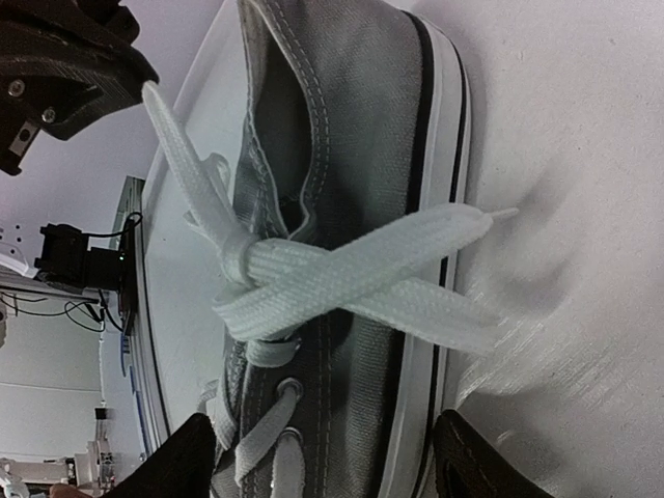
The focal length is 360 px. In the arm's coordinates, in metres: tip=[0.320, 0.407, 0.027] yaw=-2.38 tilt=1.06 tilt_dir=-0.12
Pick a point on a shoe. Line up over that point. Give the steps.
Shoe: pixel (339, 233)
Spot straight below the gripper: (335, 427)
Offset right in the picture ~ 0.009 m
Offset up in the picture ~ 0.055 m
Picture right, in the arm's axes = (cos(yaw), sin(yaw)) = (cos(-2.38), sin(-2.38)) = (-0.724, -0.690)
Picture up, in the arm's axes = (-sin(yaw), cos(yaw)) = (0.690, -0.724)
Move = offset right * picture right + offset up * picture up = 0.009 * (-0.724, -0.690) + 0.055 * (0.690, -0.724) = (0.031, -0.046) m
Target = tip + move = (0.320, 0.407) + (0.031, -0.046) = (0.351, 0.361) m
Length of the move = sqrt(0.031**2 + (-0.046)**2) = 0.055 m
Lined up before the move (within 0.02 m)? 0.055 >= 0.02, so no
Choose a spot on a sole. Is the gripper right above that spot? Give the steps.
Sole: pixel (439, 176)
Spot straight below the gripper: (335, 427)
Offset right in the picture ~ 0.032 m
Offset up in the picture ~ 0.070 m
Picture right, in the arm's axes = (cos(yaw), sin(yaw)) = (cos(-2.38), sin(-2.38)) = (-0.724, -0.690)
Picture up, in the arm's axes = (-sin(yaw), cos(yaw)) = (0.690, -0.724)
Move = offset right * picture right + offset up * picture up = 0.032 * (-0.724, -0.690) + 0.070 * (0.690, -0.724) = (0.025, -0.073) m
Target = tip + move = (0.320, 0.407) + (0.025, -0.073) = (0.345, 0.334) m
Length of the move = sqrt(0.025**2 + (-0.073)**2) = 0.077 m
Lined up (within 0.02 m)? 0.077 >= 0.02, so no
